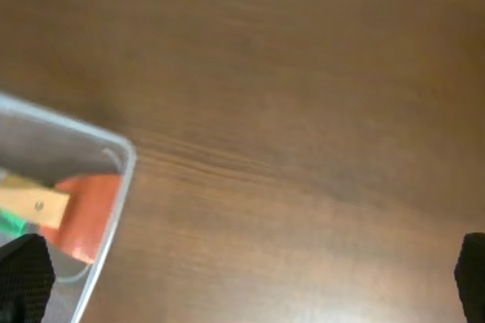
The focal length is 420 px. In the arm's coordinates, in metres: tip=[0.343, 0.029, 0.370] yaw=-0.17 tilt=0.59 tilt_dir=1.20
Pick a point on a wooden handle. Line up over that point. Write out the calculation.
Wooden handle: at (34, 202)
Going straight down, the gripper lands at: (203, 182)
Offset right in the image ≈ -0.166 m
Offset up in the image ≈ -0.018 m
Image right, in the arm's axes = (cos(yaw), sin(yaw)) = (cos(-0.17), sin(-0.17)) = (0.986, -0.169)
Image up, in the arm's axes = (-sin(yaw), cos(yaw)) = (0.169, 0.986)
Move = offset right × image right + offset up × image up = -0.166 × (0.986, -0.169) + (-0.018) × (0.169, 0.986) = (-0.167, 0.010) m
New position = tip + move = (0.343, 0.029) + (-0.167, 0.010) = (0.176, 0.039) m
Distance to move = √((-0.167)² + 0.010²) = 0.167 m
Lined up before the move (within 0.02 m)? 0.167 ≥ 0.02, so no
